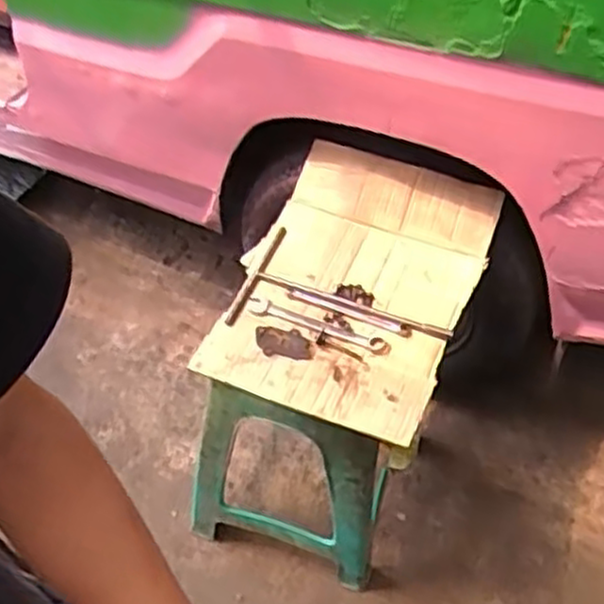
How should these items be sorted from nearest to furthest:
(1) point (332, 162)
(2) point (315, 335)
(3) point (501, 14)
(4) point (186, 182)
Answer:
(3) point (501, 14)
(2) point (315, 335)
(1) point (332, 162)
(4) point (186, 182)

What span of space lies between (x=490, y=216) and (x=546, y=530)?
0.612 meters

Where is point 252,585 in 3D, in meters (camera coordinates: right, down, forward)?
(-0.086, 0.486, 1.278)

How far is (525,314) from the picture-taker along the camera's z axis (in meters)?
1.150

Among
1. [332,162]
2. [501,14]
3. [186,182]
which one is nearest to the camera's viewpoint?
[501,14]

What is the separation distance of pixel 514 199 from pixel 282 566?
73.3cm

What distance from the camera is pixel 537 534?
52.47 inches

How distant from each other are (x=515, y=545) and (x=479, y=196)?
0.642 metres

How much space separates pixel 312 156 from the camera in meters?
1.154

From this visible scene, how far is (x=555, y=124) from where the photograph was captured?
0.908 meters

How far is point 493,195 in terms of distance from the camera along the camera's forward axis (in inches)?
42.38

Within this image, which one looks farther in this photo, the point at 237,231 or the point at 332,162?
the point at 237,231

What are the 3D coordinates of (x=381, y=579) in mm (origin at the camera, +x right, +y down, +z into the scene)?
(137, 479, 1286)

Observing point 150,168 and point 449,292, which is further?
point 150,168

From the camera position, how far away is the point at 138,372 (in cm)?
155.4

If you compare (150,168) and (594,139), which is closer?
(594,139)

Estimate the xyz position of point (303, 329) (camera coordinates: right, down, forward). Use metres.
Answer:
(0.003, 0.038, 1.040)

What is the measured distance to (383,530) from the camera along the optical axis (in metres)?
1.337

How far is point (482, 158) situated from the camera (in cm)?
99.3

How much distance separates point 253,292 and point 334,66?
1.065 feet

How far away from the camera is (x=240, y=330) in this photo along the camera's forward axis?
3.381ft

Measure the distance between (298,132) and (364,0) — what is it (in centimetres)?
27.5

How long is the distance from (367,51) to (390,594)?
875 millimetres
